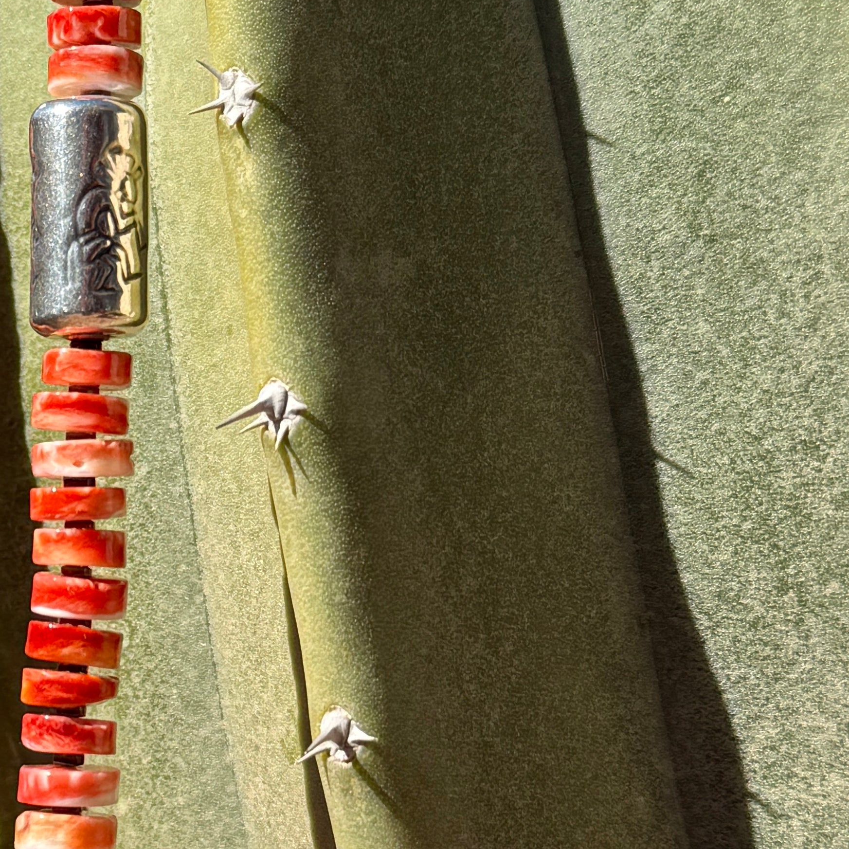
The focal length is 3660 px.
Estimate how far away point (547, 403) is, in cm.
32.2
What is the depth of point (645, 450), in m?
0.326
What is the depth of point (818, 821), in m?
0.320
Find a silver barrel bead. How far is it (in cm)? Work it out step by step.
Position in the image: (88, 218)
Edge pixels: (88, 98), (88, 337)
Apparent size = 337 - 98 = 239 px
True size ≈ 2.1 cm
Distance from the camera = focal length × true size / apparent size = 3660 × 2.1 / 239 = 32.2 cm
